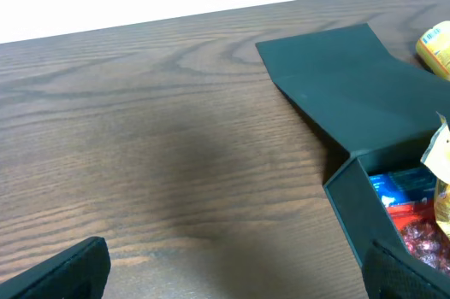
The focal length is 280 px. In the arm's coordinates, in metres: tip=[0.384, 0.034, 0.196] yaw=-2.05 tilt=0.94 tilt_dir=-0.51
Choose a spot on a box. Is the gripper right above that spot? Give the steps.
Box: at (370, 97)
Spot straight below the gripper: (220, 283)
Gap right in the picture ≈ 0.173 m
Gap up in the picture ≈ 0.204 m
Picture right, in the arm's axes = (cos(yaw), sin(yaw)) = (cos(-2.05), sin(-2.05)) = (-0.461, -0.887)
Picture up, in the arm's axes = (-sin(yaw), cos(yaw)) = (0.887, -0.461)
Move = gap right × picture right + gap up × picture up = 0.173 × (-0.461, -0.887) + 0.204 × (0.887, -0.461) = (0.101, -0.247) m
New position = tip + move = (0.384, 0.034) + (0.101, -0.247) = (0.485, -0.213) m
Distance to move = √(0.101² + (-0.247)²) = 0.267 m
Lined up (within 0.02 m)? 0.267 ≥ 0.02, so no
